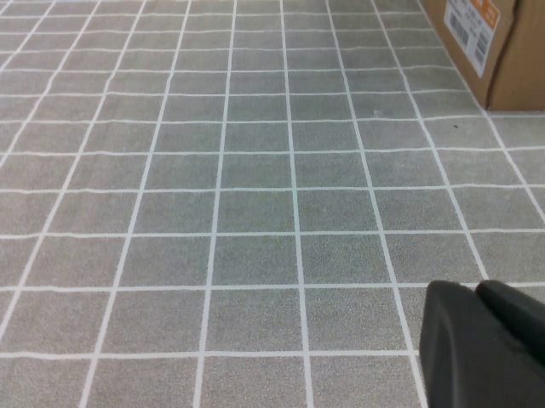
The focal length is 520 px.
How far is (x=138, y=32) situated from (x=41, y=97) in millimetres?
132

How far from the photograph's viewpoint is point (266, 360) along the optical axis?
243mm

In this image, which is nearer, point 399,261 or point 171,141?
point 399,261

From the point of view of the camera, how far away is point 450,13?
0.456 metres

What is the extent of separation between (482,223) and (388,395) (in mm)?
130

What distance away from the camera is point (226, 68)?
0.451 m

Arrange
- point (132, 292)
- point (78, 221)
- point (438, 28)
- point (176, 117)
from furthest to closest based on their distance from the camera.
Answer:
point (438, 28), point (176, 117), point (78, 221), point (132, 292)

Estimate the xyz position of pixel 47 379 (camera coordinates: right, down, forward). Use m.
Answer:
(-0.102, 0.075, 0.238)

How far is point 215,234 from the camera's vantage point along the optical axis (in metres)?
0.304

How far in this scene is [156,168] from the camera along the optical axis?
1.148ft

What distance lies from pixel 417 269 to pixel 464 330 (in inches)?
7.89

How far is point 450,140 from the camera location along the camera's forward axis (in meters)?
0.368

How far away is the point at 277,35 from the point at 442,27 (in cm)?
15.2

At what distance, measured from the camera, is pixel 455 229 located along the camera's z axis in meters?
0.303

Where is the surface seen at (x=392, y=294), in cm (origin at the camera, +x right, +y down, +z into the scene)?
(6.3, 4.1, 26.9)

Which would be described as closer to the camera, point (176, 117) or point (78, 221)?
point (78, 221)

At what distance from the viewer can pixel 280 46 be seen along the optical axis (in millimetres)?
481

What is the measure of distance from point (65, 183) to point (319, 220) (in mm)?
168

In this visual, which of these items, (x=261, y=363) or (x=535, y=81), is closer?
(x=261, y=363)

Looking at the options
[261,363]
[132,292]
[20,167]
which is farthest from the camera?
[20,167]

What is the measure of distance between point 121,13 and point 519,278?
45.9cm

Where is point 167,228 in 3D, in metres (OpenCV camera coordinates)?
(-0.061, 0.008, 0.308)

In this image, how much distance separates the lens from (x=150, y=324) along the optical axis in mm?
259
